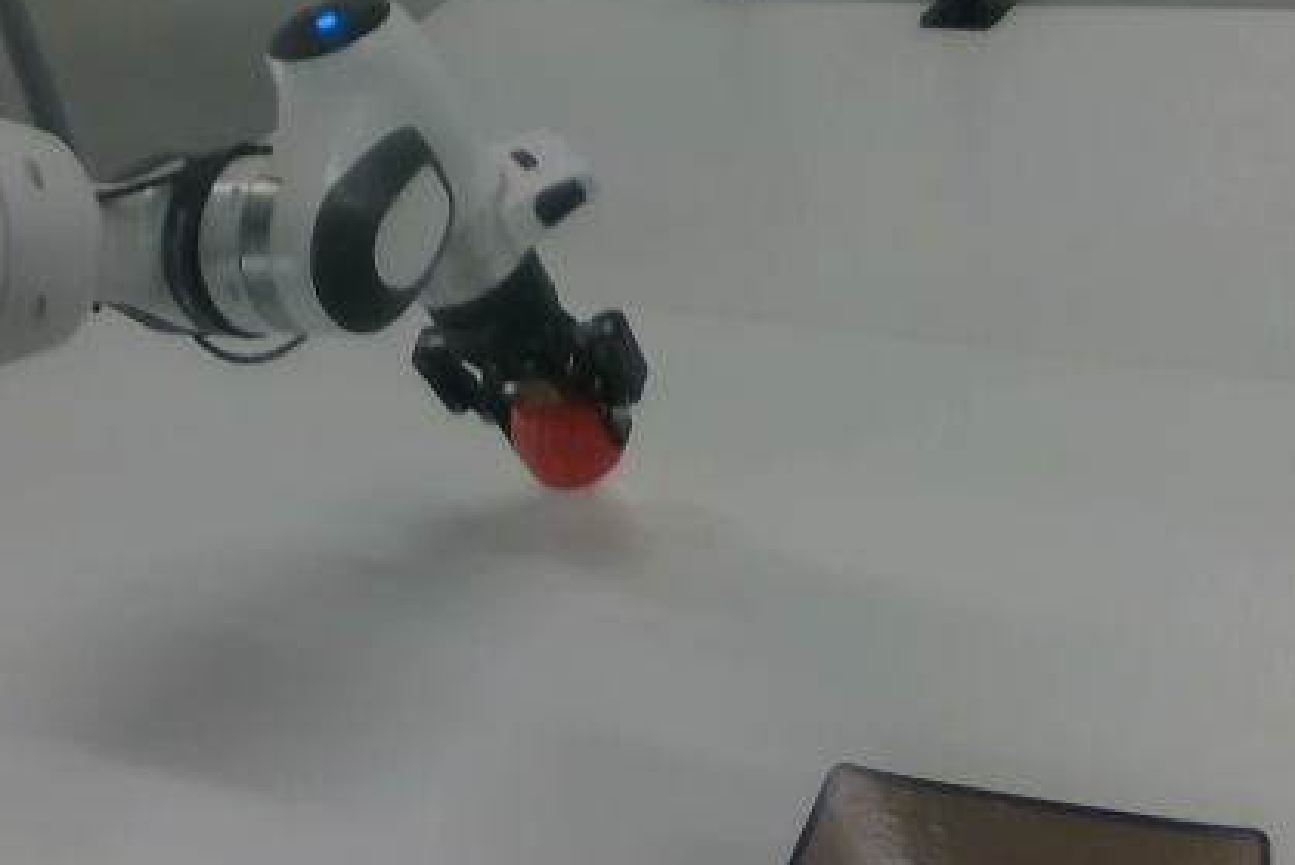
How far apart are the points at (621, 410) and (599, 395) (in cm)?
2.3
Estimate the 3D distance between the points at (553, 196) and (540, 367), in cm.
11.7
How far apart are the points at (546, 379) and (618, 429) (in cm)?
6.4
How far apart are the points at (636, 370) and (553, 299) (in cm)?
7.8
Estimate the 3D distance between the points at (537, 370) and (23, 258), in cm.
44.7
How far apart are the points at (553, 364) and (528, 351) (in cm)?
1.7
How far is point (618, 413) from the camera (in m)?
1.177
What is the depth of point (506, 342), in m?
1.105
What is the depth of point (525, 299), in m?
1.096
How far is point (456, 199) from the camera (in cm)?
103.0
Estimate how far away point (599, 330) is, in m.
1.123
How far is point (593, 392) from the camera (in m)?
1.157
